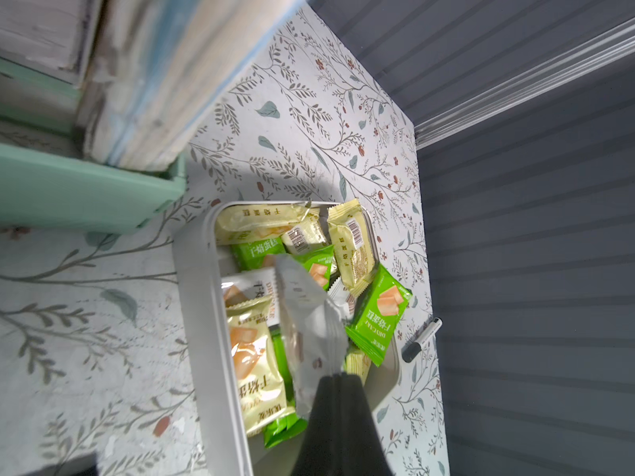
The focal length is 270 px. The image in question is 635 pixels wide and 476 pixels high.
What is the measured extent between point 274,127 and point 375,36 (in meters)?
0.293

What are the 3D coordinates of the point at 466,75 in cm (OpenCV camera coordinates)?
(29.7, -30.4, 51.1)

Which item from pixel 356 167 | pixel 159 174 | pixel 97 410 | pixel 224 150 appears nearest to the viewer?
pixel 159 174

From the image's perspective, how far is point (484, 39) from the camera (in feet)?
1.465

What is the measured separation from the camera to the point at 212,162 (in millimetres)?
240

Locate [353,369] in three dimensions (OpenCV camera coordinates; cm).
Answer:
(3.4, 11.5, 24.9)

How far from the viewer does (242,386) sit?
17.7cm

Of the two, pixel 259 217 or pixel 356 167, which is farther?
pixel 356 167

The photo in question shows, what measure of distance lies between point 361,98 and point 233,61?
438 mm

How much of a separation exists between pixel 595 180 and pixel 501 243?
0.167m

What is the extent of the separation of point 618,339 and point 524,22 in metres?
0.490

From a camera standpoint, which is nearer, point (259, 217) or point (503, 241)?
point (259, 217)

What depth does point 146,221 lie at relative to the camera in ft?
0.538

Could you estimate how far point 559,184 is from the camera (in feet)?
1.466

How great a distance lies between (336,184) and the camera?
1.181 ft

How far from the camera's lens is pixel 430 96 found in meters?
0.561

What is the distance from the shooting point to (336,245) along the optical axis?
10.34 inches

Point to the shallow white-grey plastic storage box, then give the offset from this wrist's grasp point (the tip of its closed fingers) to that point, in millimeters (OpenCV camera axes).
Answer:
[203,313], offset (-79, -5, 81)
